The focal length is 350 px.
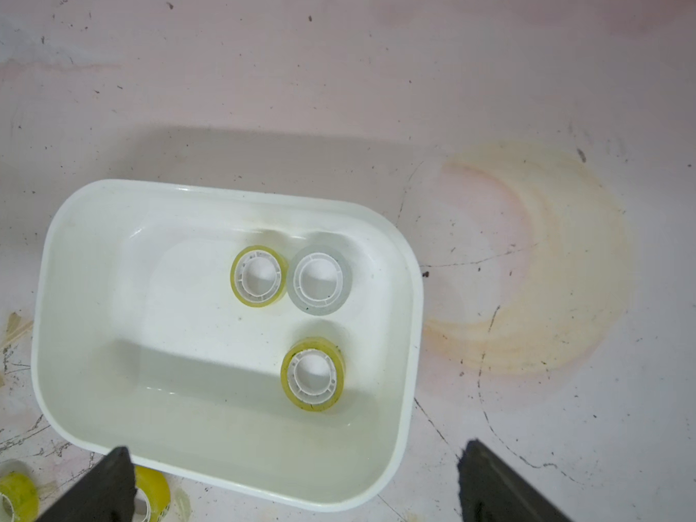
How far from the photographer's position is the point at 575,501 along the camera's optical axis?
25.6 cm

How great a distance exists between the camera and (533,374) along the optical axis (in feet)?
0.849

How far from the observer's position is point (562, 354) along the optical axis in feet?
0.849

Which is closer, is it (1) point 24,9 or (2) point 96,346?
(2) point 96,346

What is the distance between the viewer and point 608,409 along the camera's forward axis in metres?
0.257

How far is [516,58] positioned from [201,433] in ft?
1.090

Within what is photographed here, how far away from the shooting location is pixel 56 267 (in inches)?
8.17

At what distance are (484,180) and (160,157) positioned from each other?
252mm

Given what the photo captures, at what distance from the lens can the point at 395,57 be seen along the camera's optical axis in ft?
0.876

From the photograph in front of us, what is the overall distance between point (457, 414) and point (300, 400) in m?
0.111

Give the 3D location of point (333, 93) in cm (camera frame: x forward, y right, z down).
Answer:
(26.7, -1.4, -11.9)

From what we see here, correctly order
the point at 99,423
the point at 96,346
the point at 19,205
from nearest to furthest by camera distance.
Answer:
the point at 99,423 < the point at 96,346 < the point at 19,205

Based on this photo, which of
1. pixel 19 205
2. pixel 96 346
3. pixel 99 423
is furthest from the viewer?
pixel 19 205

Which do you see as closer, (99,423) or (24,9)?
(99,423)

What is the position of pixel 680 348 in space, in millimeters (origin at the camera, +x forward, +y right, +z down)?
(257, 207, 52)

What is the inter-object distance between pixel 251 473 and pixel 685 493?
10.78 inches

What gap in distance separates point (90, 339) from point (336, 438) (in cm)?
20.3

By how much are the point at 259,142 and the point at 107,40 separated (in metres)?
0.166

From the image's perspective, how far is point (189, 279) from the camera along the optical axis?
0.262 metres

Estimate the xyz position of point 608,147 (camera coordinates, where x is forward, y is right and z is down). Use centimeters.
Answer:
(26.2, 16.9, -7.0)

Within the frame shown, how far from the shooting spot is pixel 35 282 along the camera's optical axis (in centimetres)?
26.9

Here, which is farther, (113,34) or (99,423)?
(113,34)

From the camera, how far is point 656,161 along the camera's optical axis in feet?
0.857
